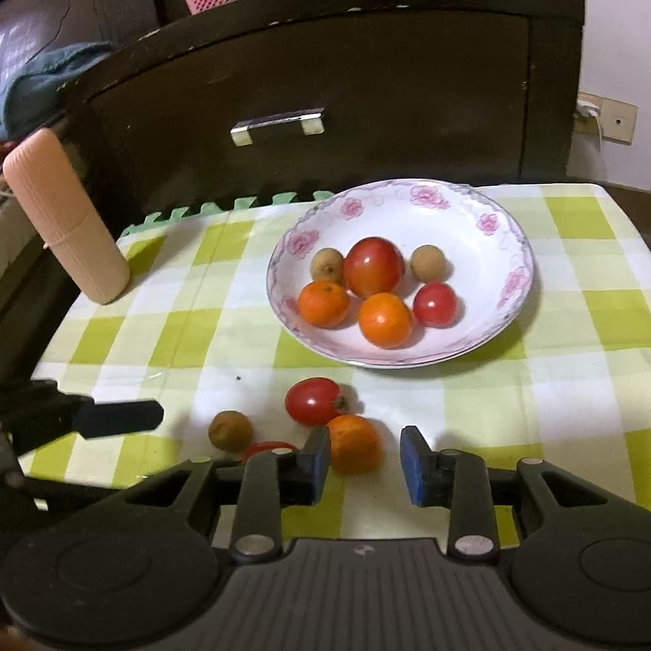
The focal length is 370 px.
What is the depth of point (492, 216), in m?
0.262
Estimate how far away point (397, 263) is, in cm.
23.8
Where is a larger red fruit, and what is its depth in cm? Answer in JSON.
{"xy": [373, 263], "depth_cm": 23.3}
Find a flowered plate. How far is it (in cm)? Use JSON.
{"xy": [486, 249], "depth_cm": 26.4}
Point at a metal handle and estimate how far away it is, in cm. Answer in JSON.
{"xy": [259, 129], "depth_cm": 29.5}
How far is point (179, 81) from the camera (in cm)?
26.3
